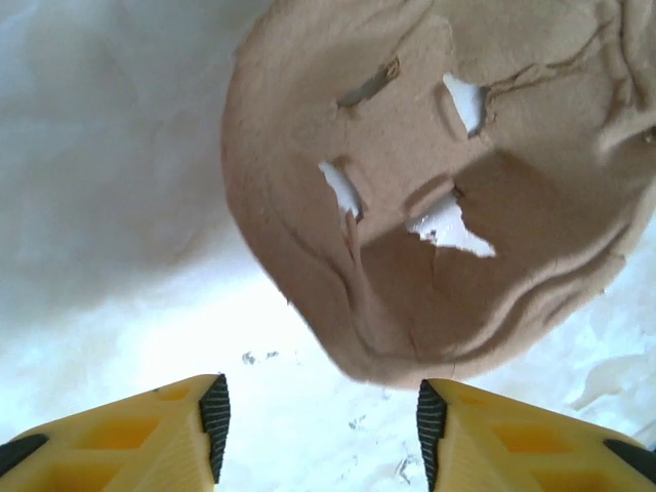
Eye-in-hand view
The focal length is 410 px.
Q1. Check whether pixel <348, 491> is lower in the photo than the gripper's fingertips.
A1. Yes.

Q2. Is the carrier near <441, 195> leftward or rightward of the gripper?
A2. My answer: right.

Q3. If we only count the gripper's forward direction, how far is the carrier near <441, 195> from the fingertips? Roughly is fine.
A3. Approx. 6 cm.

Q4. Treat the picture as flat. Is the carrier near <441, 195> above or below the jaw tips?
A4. In the picture, the carrier near <441, 195> is above the jaw tips.

